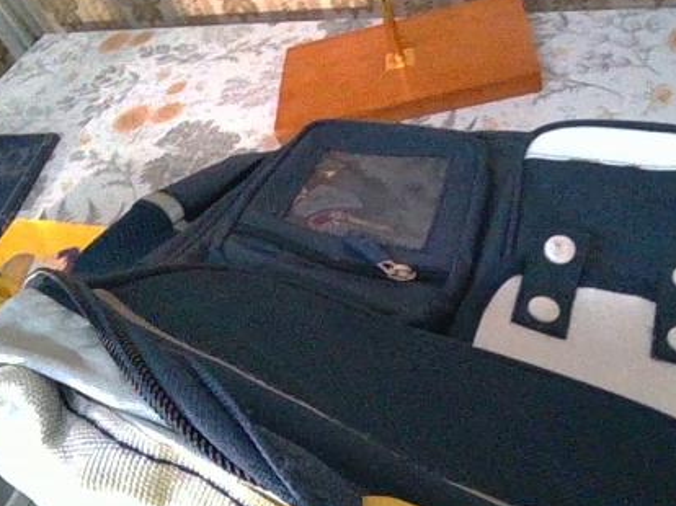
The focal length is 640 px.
Depth of the point at (252,116) minus depth of the point at (624,335)? Round it. -> ~12 inches.
Camera distance of the point at (621,302)? Round it. -> ~11 inches.
I'd like the distance from the camera to the point at (479,98). Round it. -> ~19 inches.
Where along the depth axis is the point at (59,240), counting from the camera? Round it. -> ~21 inches.
Taking 20 inches as the threshold, is the point at (507,299) beyond it from the camera? True or false? -> False.
How far is it from the point at (479,98) over to the point at (59,240)? Round it. -> ~14 inches.
Estimate the camera's range to the point at (211,53). Round it. -> ~27 inches.
